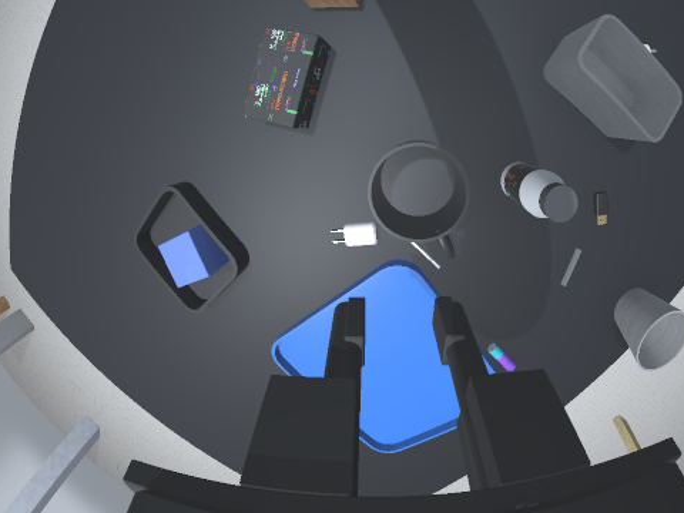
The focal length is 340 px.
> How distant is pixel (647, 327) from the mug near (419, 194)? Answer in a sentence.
The actual distance between the mug near (419, 194) and pixel (647, 327) is close to 31.3 centimeters.
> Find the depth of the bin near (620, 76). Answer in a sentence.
By my estimate, the bin near (620, 76) is 24.5 centimeters from the camera.
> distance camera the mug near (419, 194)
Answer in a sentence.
The distance between the camera and the mug near (419, 194) comes out to 35.5 centimeters.
